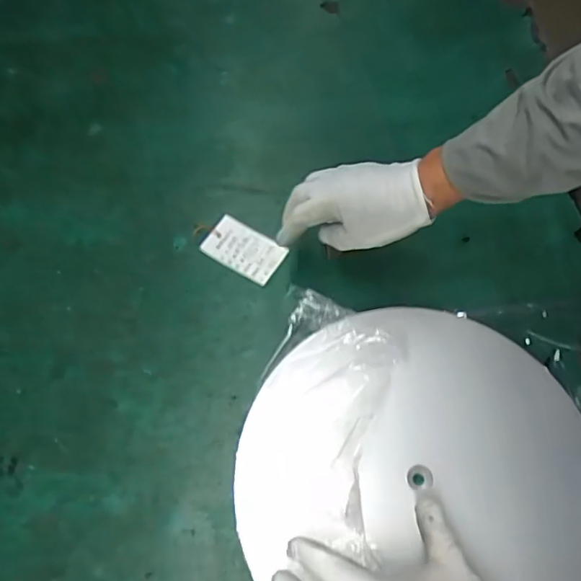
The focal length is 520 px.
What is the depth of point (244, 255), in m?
0.582
